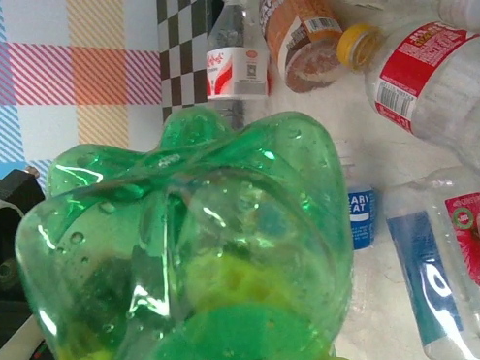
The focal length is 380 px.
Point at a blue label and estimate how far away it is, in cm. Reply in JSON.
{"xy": [435, 310], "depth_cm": 23.6}
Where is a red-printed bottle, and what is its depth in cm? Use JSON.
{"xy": [237, 57], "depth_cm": 38.9}
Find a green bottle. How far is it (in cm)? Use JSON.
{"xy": [187, 264], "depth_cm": 6.7}
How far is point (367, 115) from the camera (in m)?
0.32
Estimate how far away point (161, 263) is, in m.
0.07
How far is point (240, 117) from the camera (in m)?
0.46
